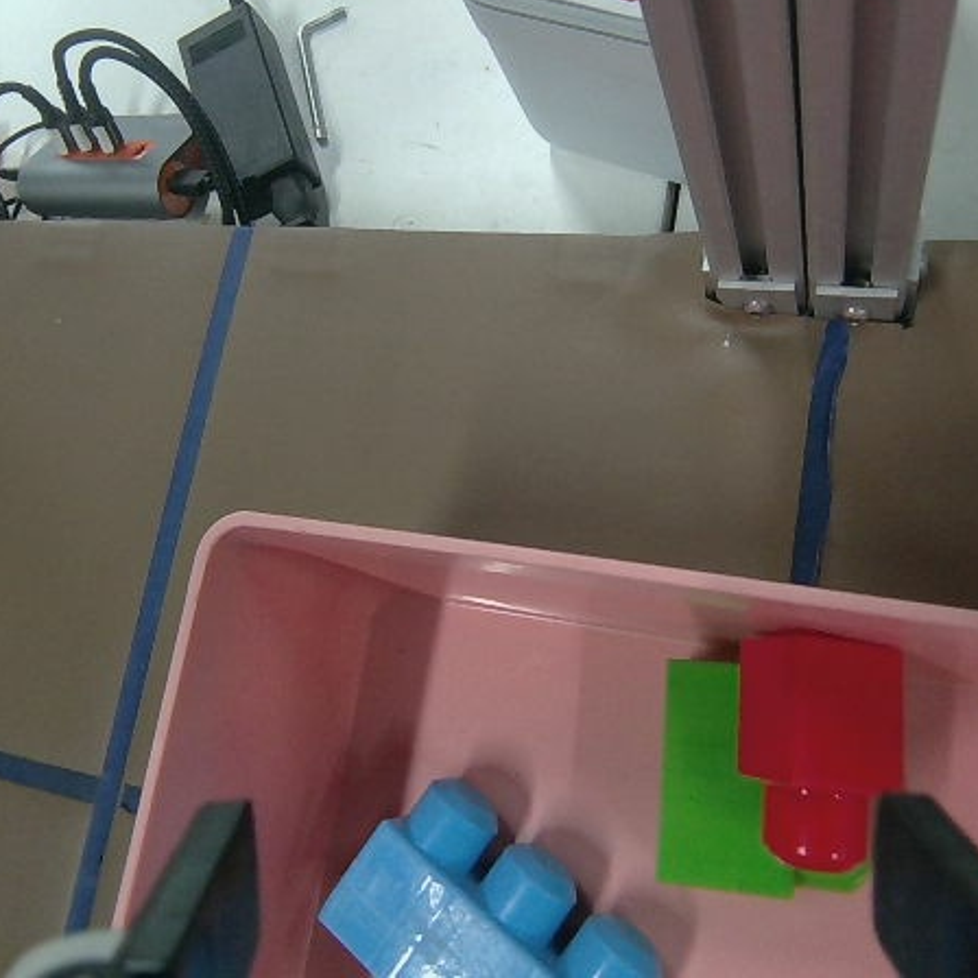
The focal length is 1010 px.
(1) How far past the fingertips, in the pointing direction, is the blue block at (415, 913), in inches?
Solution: About 6 inches.
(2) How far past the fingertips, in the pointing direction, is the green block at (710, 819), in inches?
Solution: About 5 inches.
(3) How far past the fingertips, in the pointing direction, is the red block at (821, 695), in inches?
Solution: About 4 inches.
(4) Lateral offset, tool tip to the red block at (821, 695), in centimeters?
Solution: 8 centimeters to the right.
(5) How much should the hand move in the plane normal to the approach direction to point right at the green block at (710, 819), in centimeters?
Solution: 5 centimeters to the right and 6 centimeters down.
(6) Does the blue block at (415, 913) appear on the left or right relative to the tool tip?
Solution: Left.
